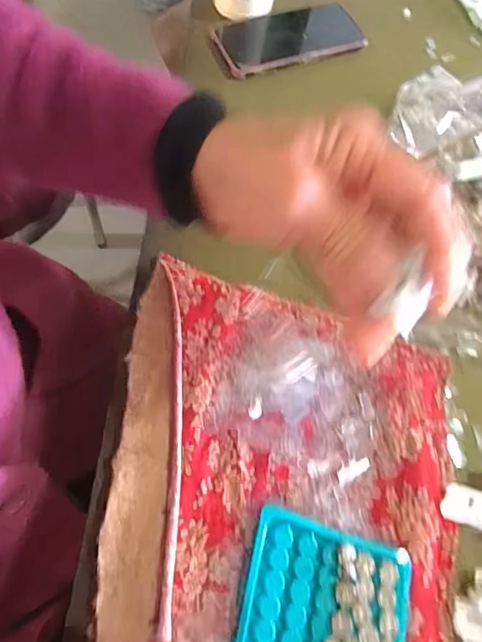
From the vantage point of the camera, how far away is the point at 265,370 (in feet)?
1.108

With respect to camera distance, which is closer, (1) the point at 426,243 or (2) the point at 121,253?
(1) the point at 426,243

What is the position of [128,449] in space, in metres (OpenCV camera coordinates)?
(-0.076, 0.076, 0.315)

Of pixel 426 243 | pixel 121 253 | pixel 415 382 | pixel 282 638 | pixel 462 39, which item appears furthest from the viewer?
pixel 121 253

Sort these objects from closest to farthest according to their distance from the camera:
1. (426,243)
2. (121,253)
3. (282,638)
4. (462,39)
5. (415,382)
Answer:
(426,243) → (282,638) → (415,382) → (462,39) → (121,253)

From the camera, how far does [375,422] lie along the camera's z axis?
34.3 centimetres

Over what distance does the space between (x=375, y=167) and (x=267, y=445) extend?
0.683ft

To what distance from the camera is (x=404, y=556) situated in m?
0.320

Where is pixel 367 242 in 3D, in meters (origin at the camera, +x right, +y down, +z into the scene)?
(0.053, -0.037, 0.188)

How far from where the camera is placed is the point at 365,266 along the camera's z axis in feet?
0.622

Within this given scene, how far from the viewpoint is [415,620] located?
31.6 cm

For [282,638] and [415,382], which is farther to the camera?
[415,382]

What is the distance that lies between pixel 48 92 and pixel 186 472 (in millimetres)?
255

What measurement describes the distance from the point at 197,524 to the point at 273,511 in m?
0.048

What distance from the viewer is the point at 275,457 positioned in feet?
1.074

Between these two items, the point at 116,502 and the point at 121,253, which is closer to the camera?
the point at 116,502

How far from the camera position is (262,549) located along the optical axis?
31.1 cm

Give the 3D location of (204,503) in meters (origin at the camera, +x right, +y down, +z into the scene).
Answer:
(-0.025, 0.106, 0.315)

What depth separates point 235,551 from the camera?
12.31 inches

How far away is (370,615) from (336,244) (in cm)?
23.0

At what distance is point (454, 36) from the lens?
0.498 m

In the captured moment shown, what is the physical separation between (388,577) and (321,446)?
0.251 ft

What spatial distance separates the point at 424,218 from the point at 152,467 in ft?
0.757
